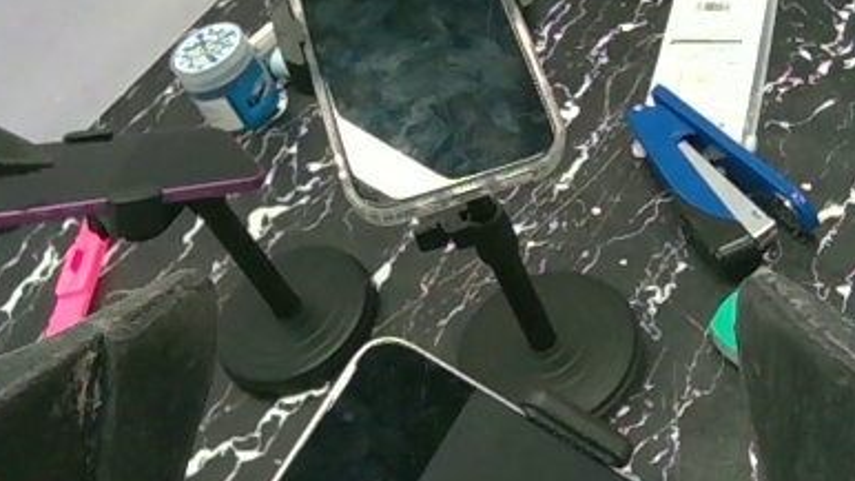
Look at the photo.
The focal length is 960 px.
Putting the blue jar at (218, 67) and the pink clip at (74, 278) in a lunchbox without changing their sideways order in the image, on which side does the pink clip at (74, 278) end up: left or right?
Left.
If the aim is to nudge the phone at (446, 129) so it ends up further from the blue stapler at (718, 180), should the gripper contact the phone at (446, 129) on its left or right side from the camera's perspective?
Right.
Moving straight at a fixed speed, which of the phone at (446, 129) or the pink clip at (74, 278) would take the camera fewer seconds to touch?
The phone.
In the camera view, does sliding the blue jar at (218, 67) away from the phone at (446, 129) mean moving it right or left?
Left.
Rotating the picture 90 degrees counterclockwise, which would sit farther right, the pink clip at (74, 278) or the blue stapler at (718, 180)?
The pink clip.
